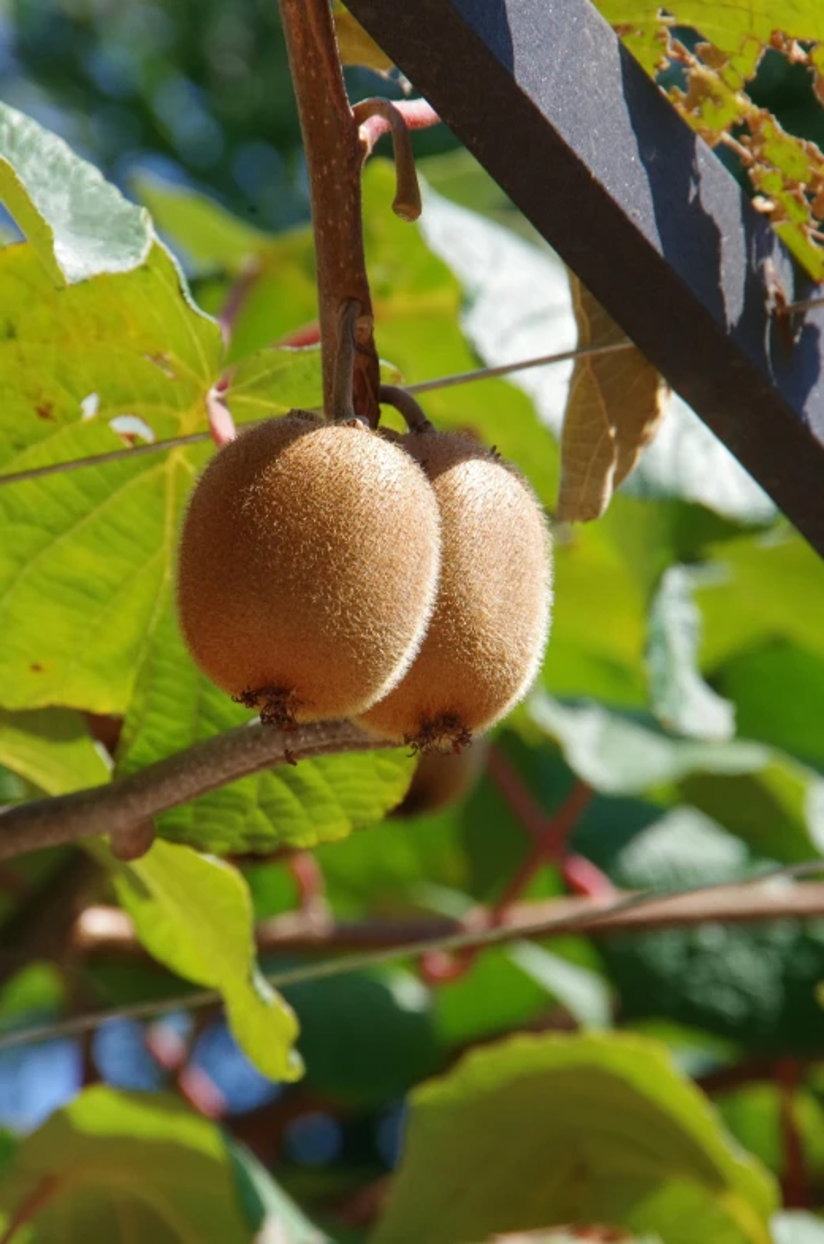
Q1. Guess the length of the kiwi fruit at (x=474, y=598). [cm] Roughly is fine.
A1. 6 centimetres.

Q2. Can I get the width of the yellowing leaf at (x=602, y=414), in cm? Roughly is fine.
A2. 2 centimetres.

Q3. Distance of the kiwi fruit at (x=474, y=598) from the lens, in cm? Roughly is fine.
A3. 54 centimetres.

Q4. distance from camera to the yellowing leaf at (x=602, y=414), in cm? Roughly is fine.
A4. 61 centimetres.

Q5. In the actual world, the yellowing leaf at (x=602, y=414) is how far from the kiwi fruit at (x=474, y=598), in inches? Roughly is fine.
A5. 4 inches.

